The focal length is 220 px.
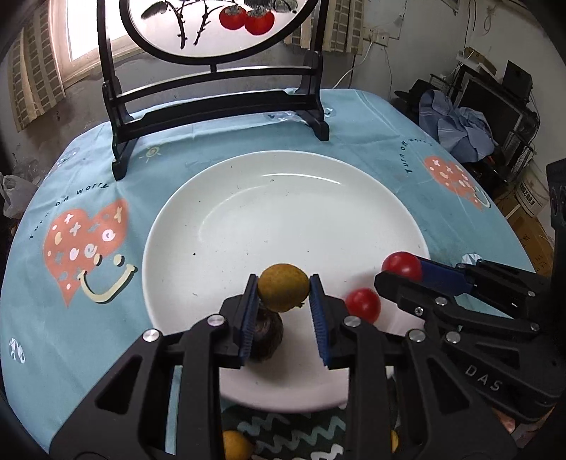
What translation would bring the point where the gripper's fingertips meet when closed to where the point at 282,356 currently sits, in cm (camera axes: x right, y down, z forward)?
(0.0, 6.4, 1.1)

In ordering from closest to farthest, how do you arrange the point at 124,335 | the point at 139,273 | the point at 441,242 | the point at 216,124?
1. the point at 124,335
2. the point at 139,273
3. the point at 441,242
4. the point at 216,124

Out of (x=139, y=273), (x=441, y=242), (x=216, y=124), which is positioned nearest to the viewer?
(x=139, y=273)

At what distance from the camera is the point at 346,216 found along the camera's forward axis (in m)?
0.232

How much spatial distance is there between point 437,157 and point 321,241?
1.078 feet

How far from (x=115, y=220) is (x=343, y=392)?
285 millimetres

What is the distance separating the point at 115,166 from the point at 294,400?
1.183 ft

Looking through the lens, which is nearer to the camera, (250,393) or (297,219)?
(250,393)

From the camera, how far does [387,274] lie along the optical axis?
122mm

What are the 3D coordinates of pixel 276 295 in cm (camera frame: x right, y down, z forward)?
(-0.3, 3.6, 10.6)

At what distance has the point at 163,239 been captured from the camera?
0.571ft

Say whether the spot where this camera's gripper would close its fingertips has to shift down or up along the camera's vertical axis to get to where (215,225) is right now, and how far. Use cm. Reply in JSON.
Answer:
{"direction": "up", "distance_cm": 3.3}

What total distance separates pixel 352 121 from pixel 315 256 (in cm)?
32.5

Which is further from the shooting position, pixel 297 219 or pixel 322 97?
pixel 322 97

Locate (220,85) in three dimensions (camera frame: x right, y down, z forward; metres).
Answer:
(-0.277, -0.616, 0.794)

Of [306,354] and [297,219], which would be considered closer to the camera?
[306,354]

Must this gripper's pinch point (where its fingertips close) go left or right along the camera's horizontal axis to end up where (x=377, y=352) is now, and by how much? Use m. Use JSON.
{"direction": "right", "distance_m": 0.032}

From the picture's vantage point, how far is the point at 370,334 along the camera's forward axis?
0.225 feet

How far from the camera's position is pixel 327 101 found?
46.2 cm

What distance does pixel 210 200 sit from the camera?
0.220 m

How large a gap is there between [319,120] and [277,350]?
0.344 meters

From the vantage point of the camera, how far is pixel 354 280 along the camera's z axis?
0.188m

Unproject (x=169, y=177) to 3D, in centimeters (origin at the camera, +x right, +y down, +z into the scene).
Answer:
(-14.8, -6.1, 25.3)

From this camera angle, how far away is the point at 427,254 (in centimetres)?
17.2

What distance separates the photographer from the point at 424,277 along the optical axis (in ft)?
0.421

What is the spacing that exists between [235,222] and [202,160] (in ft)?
0.412

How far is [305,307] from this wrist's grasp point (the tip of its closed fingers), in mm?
54
